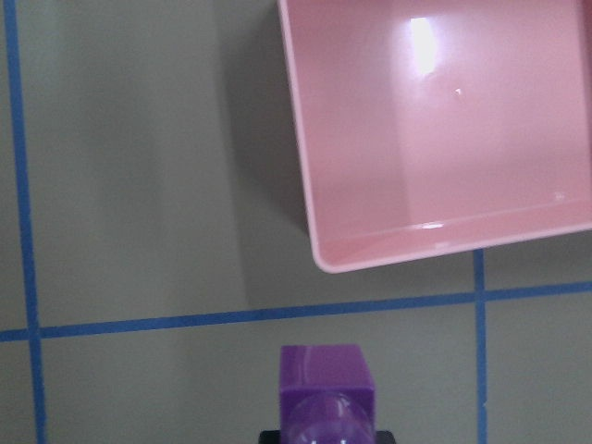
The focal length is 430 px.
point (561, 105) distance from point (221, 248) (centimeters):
34.4
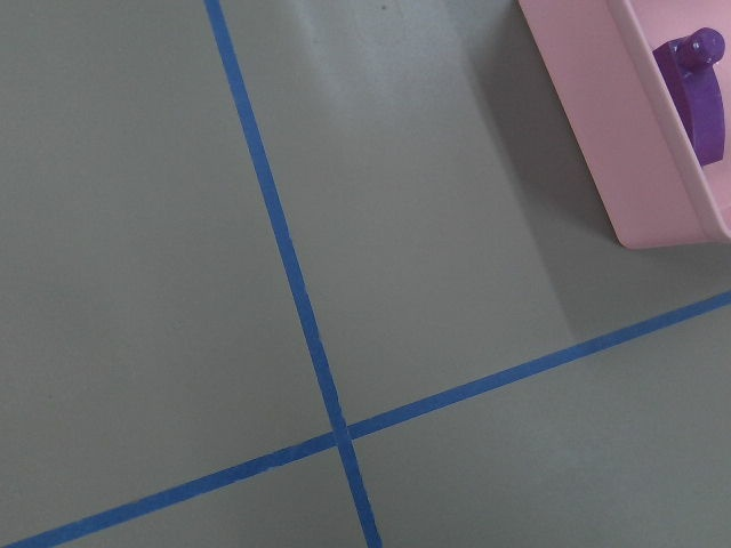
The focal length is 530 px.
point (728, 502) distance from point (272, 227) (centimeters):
40.2
